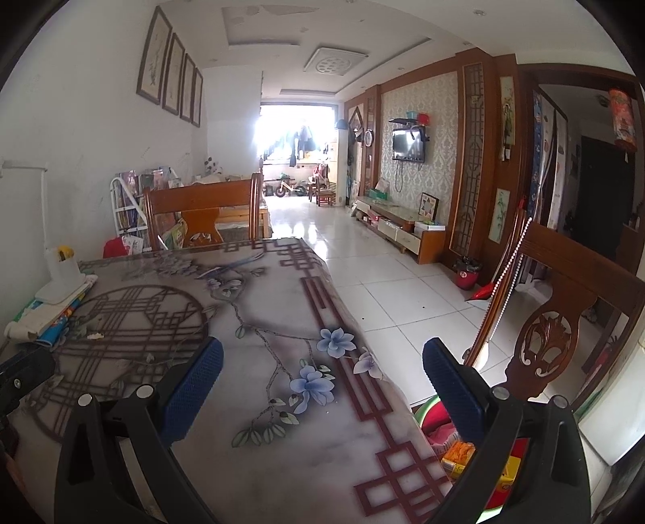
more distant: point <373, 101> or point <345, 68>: point <373, 101>
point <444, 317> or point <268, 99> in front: point <444, 317>
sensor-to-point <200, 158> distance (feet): 9.2
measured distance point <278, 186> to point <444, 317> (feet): 15.4
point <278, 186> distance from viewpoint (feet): 17.5
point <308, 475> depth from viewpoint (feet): 0.6
